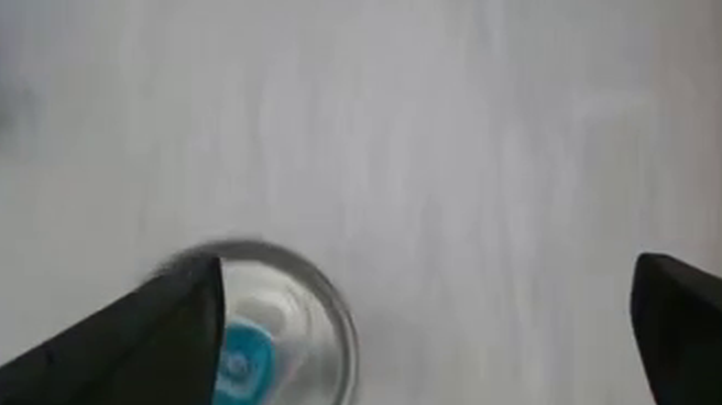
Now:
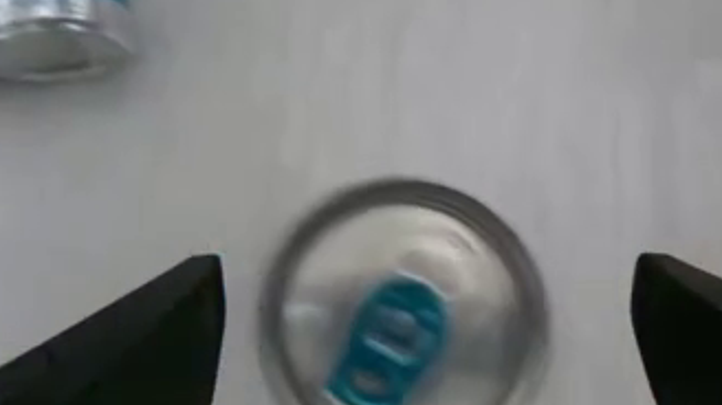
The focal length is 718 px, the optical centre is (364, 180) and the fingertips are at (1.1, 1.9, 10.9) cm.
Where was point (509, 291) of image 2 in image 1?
[328, 332]
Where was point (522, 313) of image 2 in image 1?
[340, 351]
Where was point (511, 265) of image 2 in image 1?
[331, 309]
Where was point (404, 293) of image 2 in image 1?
[239, 337]
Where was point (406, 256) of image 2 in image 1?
[242, 304]
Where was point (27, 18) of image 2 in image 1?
out of view
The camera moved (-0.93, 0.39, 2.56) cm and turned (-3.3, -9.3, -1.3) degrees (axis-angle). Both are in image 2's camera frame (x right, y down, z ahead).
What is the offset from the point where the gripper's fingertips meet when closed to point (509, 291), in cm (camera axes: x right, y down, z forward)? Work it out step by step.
Match in image 1: (328, 332)
Lens distortion: small
Without the rotation = (328, 332) rotated by (3.3, 9.3, 1.3) degrees = (442, 290)
Parallax in x = 442 - 509 = -67 px
Pixels from centre = 442 - 364 = 78 px
Depth = (focal length * move right - pixels from centre * move ahead) / parallax = (718 * (-0.93) - 78 * 2.56) / (-67) = (-667.74 - 199.68) / (-67) = -867.42 / (-67) = 12.9 cm
Right of the camera = (x - centre x) * depth / focal length = (509 - 364) * 12.9 / 718 = 2.6 cm
Down from the camera = (y - centre y) * depth / focal length = (291 - 180) * 12.9 / 718 = 2.0 cm
Offset = (right, down, depth) - fingertips = (2.6, 2.0, 12.9) - (1.1, 1.9, 10.9) = (1.5, 0.1, 2.0) cm
Between the fingers? no
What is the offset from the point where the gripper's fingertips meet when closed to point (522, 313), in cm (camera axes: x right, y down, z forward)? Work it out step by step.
Match in image 1: (340, 351)
Lens distortion: small
Without the rotation = (340, 351) rotated by (3.3, 9.3, 1.3) degrees = (453, 310)
Parallax in x = 453 - 522 = -69 px
Pixels from centre = 453 - 364 = 89 px
Depth = (focal length * move right - pixels from centre * move ahead) / parallax = (718 * (-0.93) - 89 * 2.56) / (-69) = (-667.74 - 227.84) / (-69) = -895.58 / (-69) = 13.0 cm
Right of the camera = (x - centre x) * depth / focal length = (522 - 364) * 13.0 / 718 = 2.9 cm
Down from the camera = (y - centre y) * depth / focal length = (313 - 180) * 13.0 / 718 = 2.4 cm
Offset = (right, down, depth) - fingertips = (2.9, 2.4, 13.0) - (1.1, 1.9, 10.9) = (1.8, 0.5, 2.1) cm
Between the fingers? no
